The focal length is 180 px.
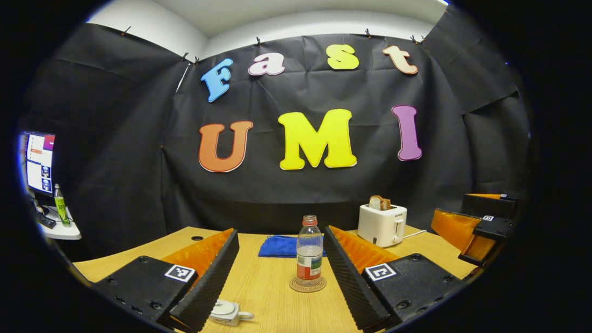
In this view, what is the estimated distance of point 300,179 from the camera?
0.716m

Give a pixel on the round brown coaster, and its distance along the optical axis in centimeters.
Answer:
(307,284), 31.2 centimeters

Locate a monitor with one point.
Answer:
(40, 162)

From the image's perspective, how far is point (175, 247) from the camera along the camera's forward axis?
0.422m

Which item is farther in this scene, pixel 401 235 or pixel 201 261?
pixel 401 235

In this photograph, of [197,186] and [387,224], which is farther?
[197,186]

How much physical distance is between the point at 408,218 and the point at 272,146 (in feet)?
2.460

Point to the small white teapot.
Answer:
[227, 311]

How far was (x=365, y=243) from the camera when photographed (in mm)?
113

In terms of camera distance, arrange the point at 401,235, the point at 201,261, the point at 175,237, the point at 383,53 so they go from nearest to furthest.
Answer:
the point at 201,261 → the point at 401,235 → the point at 175,237 → the point at 383,53

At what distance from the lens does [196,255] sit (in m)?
0.087

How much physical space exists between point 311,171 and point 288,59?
73.7 cm

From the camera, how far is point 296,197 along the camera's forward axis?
70.2 cm

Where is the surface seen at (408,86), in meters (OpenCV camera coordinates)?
(0.600, -0.457, 0.646)

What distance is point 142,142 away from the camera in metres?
0.605

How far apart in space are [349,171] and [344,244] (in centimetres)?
60.5

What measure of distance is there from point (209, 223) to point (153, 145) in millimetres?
573

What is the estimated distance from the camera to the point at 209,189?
72.5 cm

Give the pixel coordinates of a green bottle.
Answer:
[59,208]

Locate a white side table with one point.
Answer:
(62, 231)

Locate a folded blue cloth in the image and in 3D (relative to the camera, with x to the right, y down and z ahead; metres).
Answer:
(279,245), at (-0.056, 0.325, 0.549)

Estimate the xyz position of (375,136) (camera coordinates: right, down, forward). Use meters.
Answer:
(0.353, -0.148, 0.684)

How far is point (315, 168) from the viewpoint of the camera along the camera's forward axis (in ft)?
2.358
